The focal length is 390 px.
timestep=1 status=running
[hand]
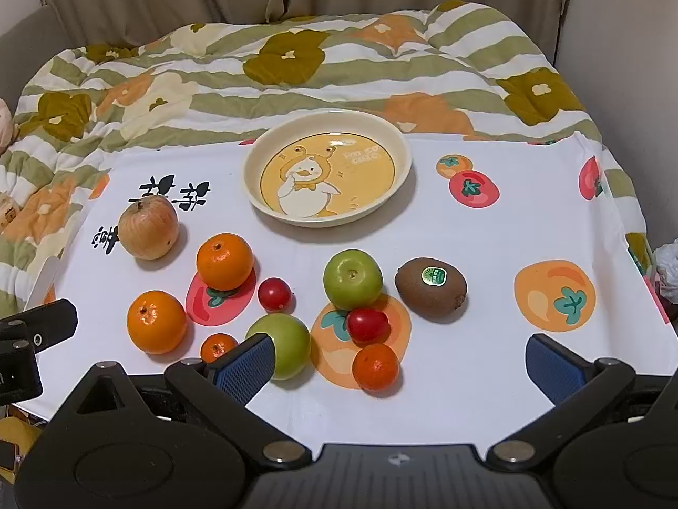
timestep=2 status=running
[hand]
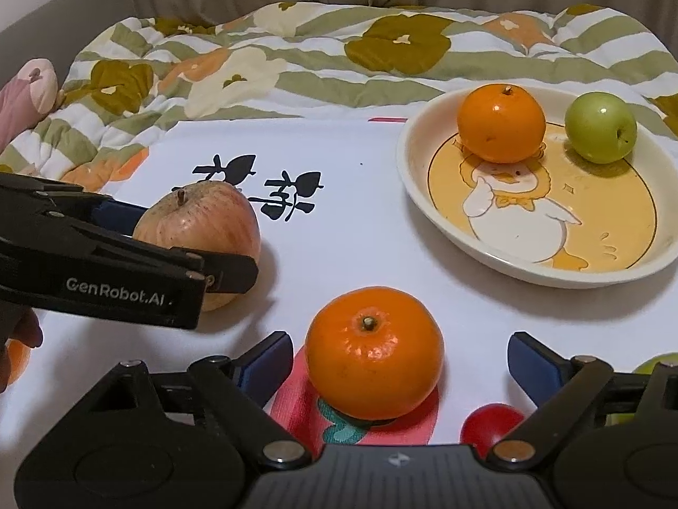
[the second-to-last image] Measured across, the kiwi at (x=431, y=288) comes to 2.5 inches.
